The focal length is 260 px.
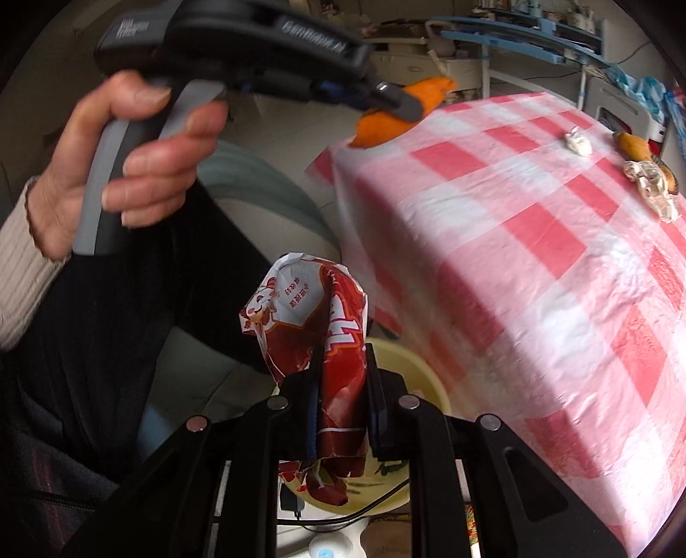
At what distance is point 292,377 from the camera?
0.303ft

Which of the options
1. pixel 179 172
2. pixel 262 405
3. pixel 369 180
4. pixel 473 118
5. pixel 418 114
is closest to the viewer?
pixel 262 405

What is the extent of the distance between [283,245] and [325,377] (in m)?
0.409

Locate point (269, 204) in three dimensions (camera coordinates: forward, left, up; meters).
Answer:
(0.419, 0.124, 0.142)

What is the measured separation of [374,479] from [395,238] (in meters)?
0.367

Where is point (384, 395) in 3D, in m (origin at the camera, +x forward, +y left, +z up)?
(0.084, -0.014, -0.036)

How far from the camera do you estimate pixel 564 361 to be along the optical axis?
0.323 feet

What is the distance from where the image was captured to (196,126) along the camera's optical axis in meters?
0.093

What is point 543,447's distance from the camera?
0.368ft

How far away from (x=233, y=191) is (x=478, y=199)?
0.350 meters

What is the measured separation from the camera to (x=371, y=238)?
261mm

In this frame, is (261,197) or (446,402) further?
(261,197)

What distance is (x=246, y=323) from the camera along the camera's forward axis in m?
0.148

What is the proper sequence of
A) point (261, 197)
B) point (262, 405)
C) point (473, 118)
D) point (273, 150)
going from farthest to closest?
point (273, 150), point (261, 197), point (473, 118), point (262, 405)

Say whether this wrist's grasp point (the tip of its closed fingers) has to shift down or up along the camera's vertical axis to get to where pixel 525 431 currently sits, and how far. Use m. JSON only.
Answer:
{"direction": "down", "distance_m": 0.064}

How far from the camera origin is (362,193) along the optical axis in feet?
0.703

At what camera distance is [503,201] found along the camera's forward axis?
0.543ft

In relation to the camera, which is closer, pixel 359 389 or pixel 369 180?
pixel 359 389

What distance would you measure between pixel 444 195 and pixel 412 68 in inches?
65.95

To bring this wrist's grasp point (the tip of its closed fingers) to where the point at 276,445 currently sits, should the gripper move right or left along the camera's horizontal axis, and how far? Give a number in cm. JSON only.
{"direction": "left", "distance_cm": 2.1}

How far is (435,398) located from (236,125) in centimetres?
239.3

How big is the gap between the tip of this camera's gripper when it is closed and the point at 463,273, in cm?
8.3

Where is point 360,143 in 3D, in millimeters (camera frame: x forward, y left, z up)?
(140, -10, 86)

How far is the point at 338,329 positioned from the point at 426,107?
14.4 cm

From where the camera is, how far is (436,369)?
30.0 centimetres

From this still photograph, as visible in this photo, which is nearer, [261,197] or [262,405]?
[262,405]

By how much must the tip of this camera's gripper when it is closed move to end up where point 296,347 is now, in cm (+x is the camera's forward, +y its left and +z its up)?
(0.3, 2.5, 0.6)
